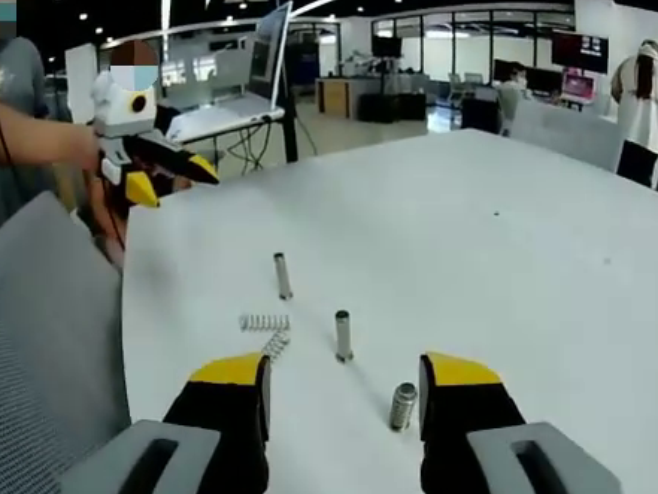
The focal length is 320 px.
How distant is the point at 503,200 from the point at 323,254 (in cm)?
37.5

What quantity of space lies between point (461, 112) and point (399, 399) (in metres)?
5.235

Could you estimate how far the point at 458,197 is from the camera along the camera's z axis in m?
0.564

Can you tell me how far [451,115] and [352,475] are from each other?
5763 mm

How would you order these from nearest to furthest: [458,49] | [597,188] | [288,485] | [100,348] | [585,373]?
[288,485] < [585,373] < [100,348] < [597,188] < [458,49]

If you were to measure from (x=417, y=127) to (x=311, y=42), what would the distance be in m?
2.712

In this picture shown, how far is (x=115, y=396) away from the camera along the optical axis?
9.77 inches

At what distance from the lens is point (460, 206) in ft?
1.745

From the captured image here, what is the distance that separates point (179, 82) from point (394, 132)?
390.7 cm

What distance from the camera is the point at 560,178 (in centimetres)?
63.8

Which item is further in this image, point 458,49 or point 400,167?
point 458,49

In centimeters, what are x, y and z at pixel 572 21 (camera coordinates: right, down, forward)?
(426.1, -378.3, 315.1)

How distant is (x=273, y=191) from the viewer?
64.0 centimetres

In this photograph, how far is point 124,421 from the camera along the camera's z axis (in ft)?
0.761

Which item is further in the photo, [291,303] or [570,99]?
[570,99]

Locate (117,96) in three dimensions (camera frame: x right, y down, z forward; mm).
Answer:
(-245, -165, 271)

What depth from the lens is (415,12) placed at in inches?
187.00

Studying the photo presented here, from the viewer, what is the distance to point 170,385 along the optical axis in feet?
0.824

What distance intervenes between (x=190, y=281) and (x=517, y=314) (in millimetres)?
401

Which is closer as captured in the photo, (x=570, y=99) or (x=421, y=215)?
(x=421, y=215)

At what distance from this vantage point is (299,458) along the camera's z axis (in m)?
0.197

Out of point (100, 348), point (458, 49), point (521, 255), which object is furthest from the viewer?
point (458, 49)

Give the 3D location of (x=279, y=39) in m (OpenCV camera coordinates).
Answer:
(-0.106, -0.429, 0.551)
